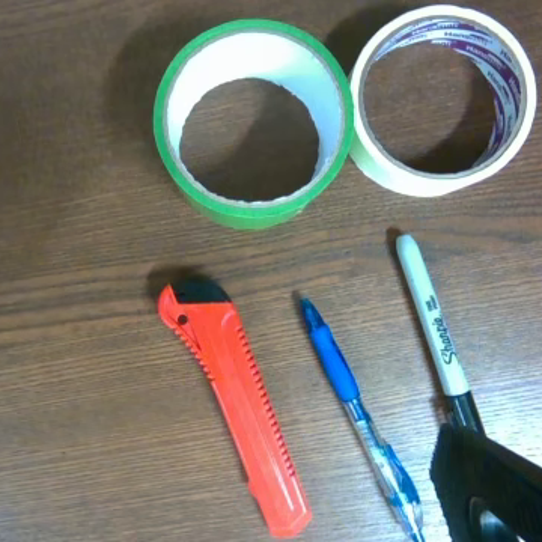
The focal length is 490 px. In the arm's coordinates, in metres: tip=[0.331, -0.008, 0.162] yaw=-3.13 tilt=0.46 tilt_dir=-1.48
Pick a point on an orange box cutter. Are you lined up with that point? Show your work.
Orange box cutter: at (197, 309)
Where the gripper would land: (219, 348)
Error right in the image ≈ -0.011 m
Error up in the image ≈ 0.020 m
Image right, in the arm's axes = (cos(yaw), sin(yaw)) = (cos(-3.13), sin(-3.13)) = (-1.000, -0.012)
Image up, in the arm's axes = (-sin(yaw), cos(yaw)) = (0.012, -1.000)
Move = error right · image right + error up · image up = -0.011 · (-1.000, -0.012) + 0.020 · (0.012, -1.000) = (0.011, -0.020) m
New position = tip + move = (0.331, -0.008) + (0.011, -0.020) = (0.342, -0.028) m
Length of the move = √(0.011² + (-0.020)²) = 0.023 m
Lined up (within 0.02 m)? 0.023 ≥ 0.02, so no
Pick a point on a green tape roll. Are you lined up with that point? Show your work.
Green tape roll: at (255, 47)
Where the gripper would land: (219, 348)
Error right in the image ≈ 0.017 m
Error up in the image ≈ 0.146 m
Image right, in the arm's axes = (cos(yaw), sin(yaw)) = (cos(-3.13), sin(-3.13)) = (-1.000, -0.012)
Image up, in the arm's axes = (-sin(yaw), cos(yaw)) = (0.012, -1.000)
Move = error right · image right + error up · image up = 0.017 · (-1.000, -0.012) + 0.146 · (0.012, -1.000) = (-0.015, -0.146) m
New position = tip + move = (0.331, -0.008) + (-0.015, -0.146) = (0.316, -0.154) m
Length of the move = √((-0.015)² + (-0.146)²) = 0.147 m
Lined up (within 0.02 m)? 0.147 ≥ 0.02, so no
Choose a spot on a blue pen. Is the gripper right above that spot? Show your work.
Blue pen: at (395, 482)
Where the gripper would land: (219, 348)
Error right in the image ≈ 0.092 m
Error up in the image ≈ -0.070 m
Image right, in the arm's axes = (cos(yaw), sin(yaw)) = (cos(-3.13), sin(-3.13)) = (-1.000, -0.012)
Image up, in the arm's axes = (-sin(yaw), cos(yaw)) = (0.012, -1.000)
Move = error right · image right + error up · image up = 0.092 · (-1.000, -0.012) + (-0.070) · (0.012, -1.000) = (-0.093, 0.069) m
New position = tip + move = (0.331, -0.008) + (-0.093, 0.069) = (0.238, 0.061) m
Length of the move = √((-0.093)² + 0.069²) = 0.116 m
Lined up (within 0.02 m)? 0.116 ≥ 0.02, so no
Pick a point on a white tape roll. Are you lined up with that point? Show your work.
White tape roll: at (452, 27)
Where the gripper would land: (219, 348)
Error right in the image ≈ 0.118 m
Error up in the image ≈ 0.165 m
Image right, in the arm's axes = (cos(yaw), sin(yaw)) = (cos(-3.13), sin(-3.13)) = (-1.000, -0.012)
Image up, in the arm's axes = (-sin(yaw), cos(yaw)) = (0.012, -1.000)
Move = error right · image right + error up · image up = 0.118 · (-1.000, -0.012) + 0.165 · (0.012, -1.000) = (-0.116, -0.166) m
New position = tip + move = (0.331, -0.008) + (-0.116, -0.166) = (0.215, -0.174) m
Length of the move = √((-0.116)² + (-0.166)²) = 0.203 m
Lined up (within 0.02 m)? 0.203 ≥ 0.02, so no
